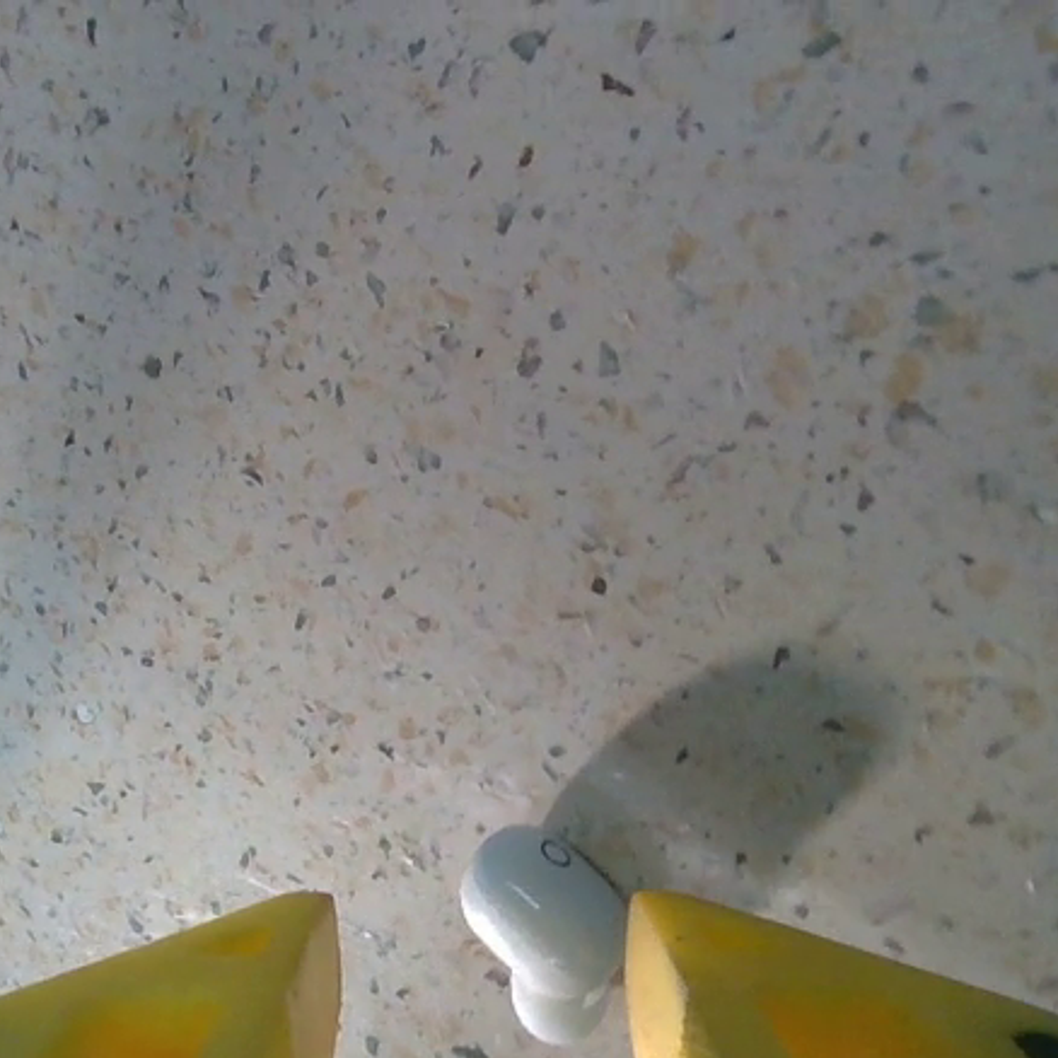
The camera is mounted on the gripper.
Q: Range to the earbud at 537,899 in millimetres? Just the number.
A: 108
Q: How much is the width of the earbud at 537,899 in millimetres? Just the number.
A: 16
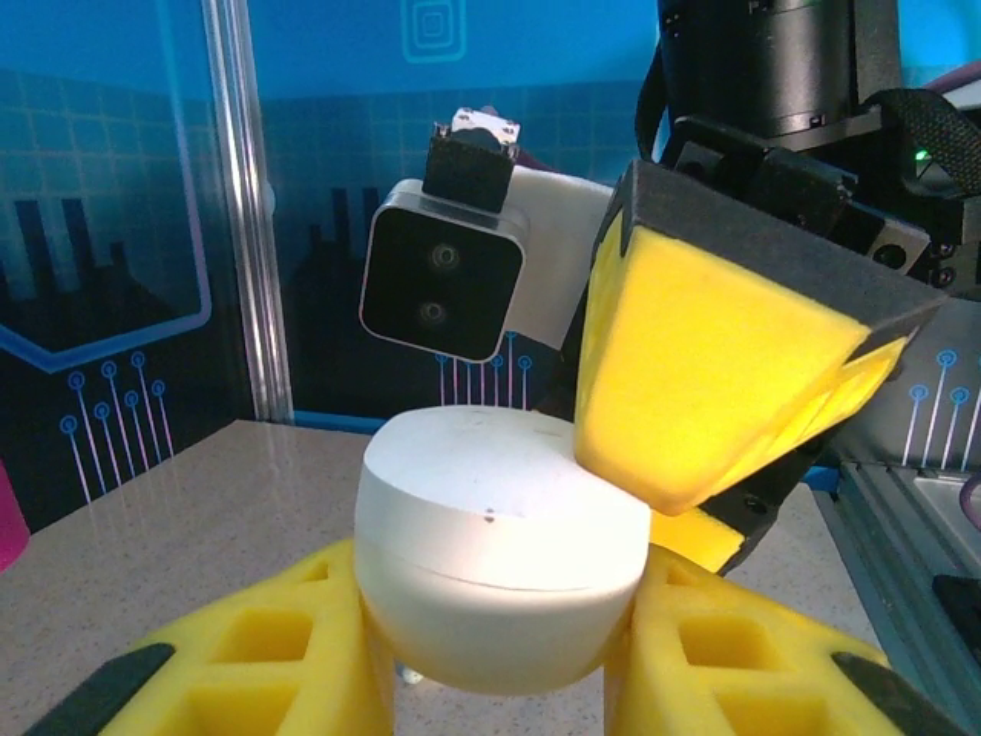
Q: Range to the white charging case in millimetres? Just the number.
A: 63
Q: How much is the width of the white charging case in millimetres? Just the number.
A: 35
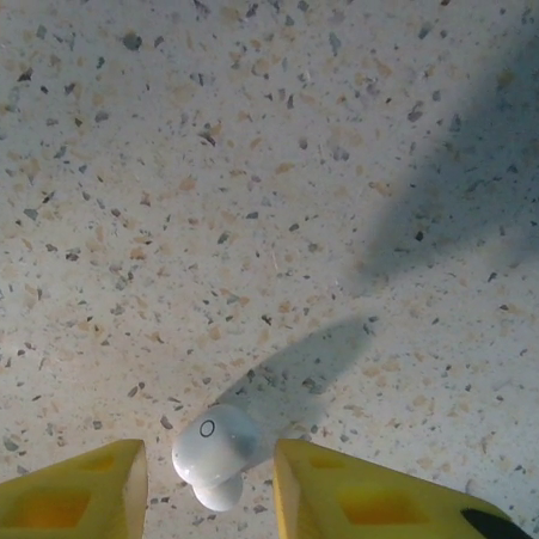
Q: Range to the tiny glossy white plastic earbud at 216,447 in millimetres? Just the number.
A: 102
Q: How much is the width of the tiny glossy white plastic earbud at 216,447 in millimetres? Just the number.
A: 20
